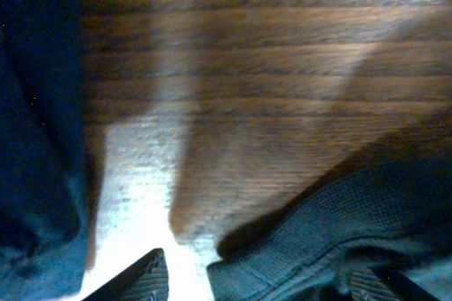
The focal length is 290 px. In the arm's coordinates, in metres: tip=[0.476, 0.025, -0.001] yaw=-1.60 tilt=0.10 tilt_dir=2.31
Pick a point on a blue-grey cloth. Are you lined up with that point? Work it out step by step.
Blue-grey cloth: at (32, 216)
Spot straight below the gripper: (258, 258)
Error right in the image ~ -0.061 m
Error up in the image ~ 0.023 m
Image right, in the arm's axes = (cos(yaw), sin(yaw)) = (cos(-1.60), sin(-1.60)) = (-0.029, -1.000)
Image up, in the arm's axes = (-sin(yaw), cos(yaw)) = (1.000, -0.029)
Move = error right * image right + error up * image up = -0.061 * (-0.029, -1.000) + 0.023 * (1.000, -0.029) = (0.025, 0.060) m
Target = tip + move = (0.476, 0.025) + (0.025, 0.060) = (0.501, 0.085) m
Length of the move = sqrt(0.025**2 + 0.060**2) = 0.065 m
Lined up (within 0.02 m)? 0.065 >= 0.02, so no
